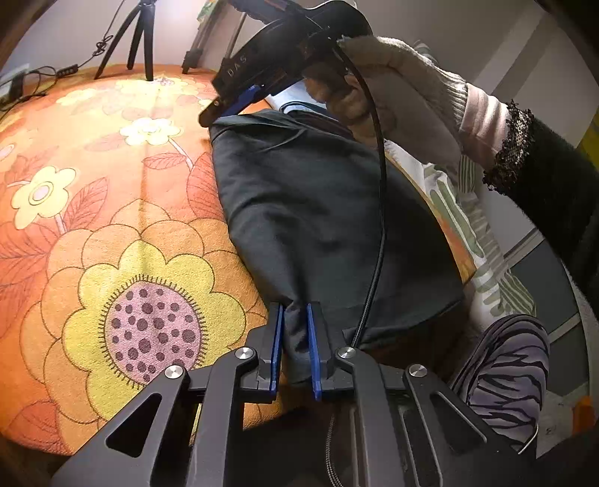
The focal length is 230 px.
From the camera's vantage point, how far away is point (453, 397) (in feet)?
0.159

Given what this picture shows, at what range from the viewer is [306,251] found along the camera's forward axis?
151mm

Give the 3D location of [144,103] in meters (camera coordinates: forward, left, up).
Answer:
(0.217, 0.206, 0.200)

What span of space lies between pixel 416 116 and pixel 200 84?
387mm

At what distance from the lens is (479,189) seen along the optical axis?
33.23 inches

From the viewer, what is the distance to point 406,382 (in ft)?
0.197

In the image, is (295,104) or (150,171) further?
(295,104)

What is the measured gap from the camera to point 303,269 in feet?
0.470

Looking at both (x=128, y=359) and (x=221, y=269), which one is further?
(x=221, y=269)

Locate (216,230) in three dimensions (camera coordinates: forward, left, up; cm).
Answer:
(15.4, 5.5, 1.4)

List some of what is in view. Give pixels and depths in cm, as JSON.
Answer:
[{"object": "orange floral tablecloth", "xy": [112, 209], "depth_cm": 12.2}]

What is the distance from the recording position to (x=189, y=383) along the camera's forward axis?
6.4 centimetres

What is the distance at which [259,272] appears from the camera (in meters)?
0.134

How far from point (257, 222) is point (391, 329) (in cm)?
11.7

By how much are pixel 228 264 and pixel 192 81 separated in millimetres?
406

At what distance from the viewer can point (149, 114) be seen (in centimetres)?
20.5

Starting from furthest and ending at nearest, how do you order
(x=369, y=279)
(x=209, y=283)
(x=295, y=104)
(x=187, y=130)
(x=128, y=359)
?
1. (x=295, y=104)
2. (x=187, y=130)
3. (x=369, y=279)
4. (x=209, y=283)
5. (x=128, y=359)

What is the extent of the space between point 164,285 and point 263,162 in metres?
0.129
